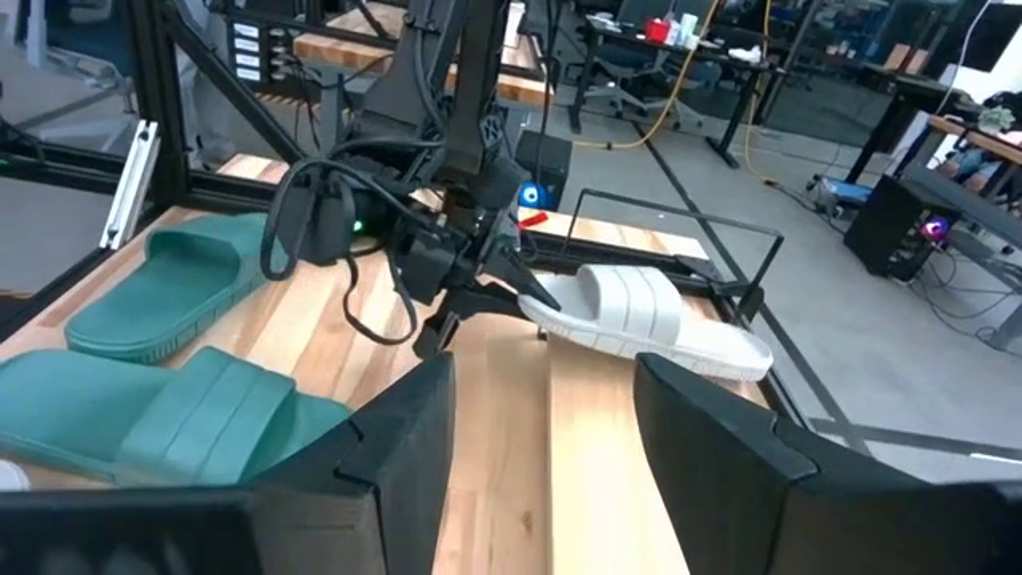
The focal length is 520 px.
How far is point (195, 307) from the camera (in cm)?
47.1
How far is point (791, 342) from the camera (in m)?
2.315
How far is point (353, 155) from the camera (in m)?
0.424
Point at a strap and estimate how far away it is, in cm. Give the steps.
Location: (197, 433)
Opposite edges: (153, 400), (249, 458)
Span in the image = sqrt((249 - 153)**2 + (458 - 400)**2) = 112 px
Physical span ~ 7.5 cm
Distance from the camera = focal length * physical span / span in the image = 520 * 7.5 / 112 = 34.8 cm
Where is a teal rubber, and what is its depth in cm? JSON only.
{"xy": [197, 277], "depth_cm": 50.8}
